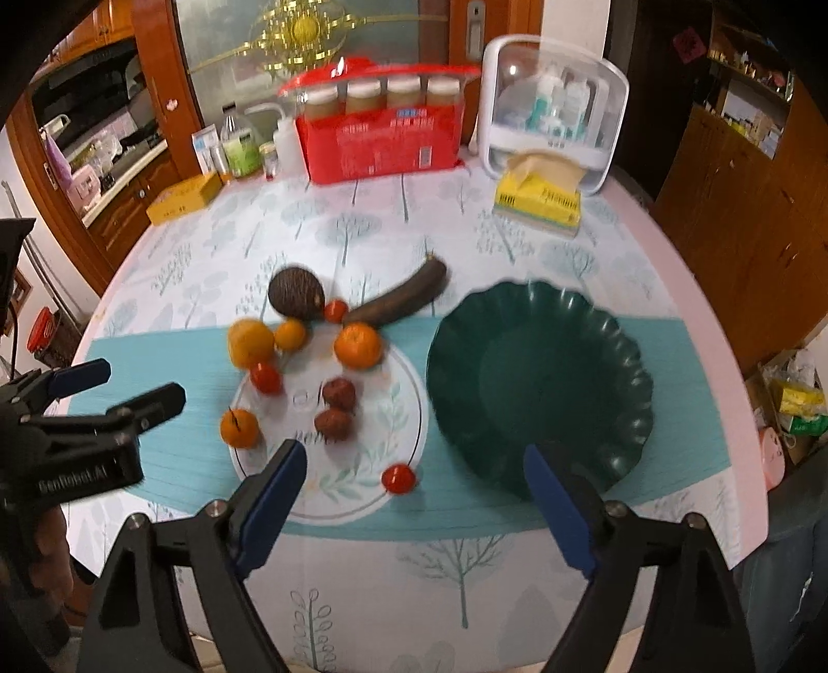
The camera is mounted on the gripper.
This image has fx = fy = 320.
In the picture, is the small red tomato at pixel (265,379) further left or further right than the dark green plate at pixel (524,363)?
left
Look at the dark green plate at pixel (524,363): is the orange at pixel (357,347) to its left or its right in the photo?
left
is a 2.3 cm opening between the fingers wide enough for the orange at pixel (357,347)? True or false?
false
